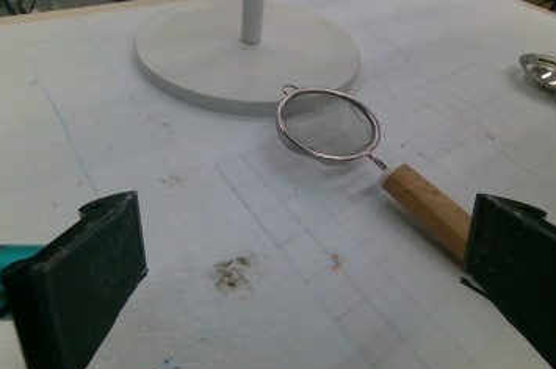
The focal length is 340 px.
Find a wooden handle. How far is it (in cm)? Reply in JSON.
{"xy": [422, 199], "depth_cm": 18.8}
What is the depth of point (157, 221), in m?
0.188
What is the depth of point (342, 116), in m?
0.271
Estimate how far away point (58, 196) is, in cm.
19.3
